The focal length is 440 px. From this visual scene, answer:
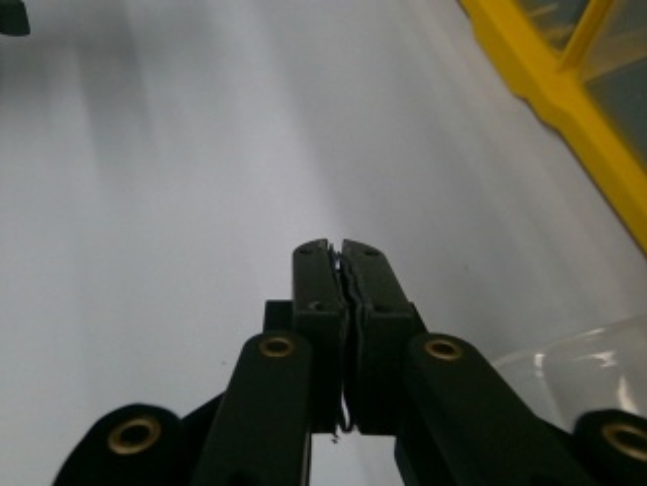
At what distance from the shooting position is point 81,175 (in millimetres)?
262

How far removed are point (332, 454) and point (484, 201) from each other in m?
0.140

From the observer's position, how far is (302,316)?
7.5 centimetres

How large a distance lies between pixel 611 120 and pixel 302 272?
0.188 m

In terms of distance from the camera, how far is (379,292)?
8.2 centimetres

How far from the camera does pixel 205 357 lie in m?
0.212

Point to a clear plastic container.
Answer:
(617, 351)

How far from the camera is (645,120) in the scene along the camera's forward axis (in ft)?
0.619

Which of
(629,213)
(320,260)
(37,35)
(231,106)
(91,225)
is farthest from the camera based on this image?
(37,35)

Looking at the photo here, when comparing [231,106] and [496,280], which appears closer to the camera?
[496,280]

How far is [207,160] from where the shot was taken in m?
0.255

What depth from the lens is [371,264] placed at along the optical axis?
9.4cm

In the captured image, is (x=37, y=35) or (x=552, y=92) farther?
(x=37, y=35)

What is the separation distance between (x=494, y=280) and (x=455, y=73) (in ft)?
0.405

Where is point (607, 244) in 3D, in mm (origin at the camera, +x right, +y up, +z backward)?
(131, 0, -212)

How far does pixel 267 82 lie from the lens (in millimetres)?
272

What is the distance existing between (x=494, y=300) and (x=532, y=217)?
0.047 m

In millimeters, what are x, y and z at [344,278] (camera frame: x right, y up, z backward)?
(4, -8, -96)
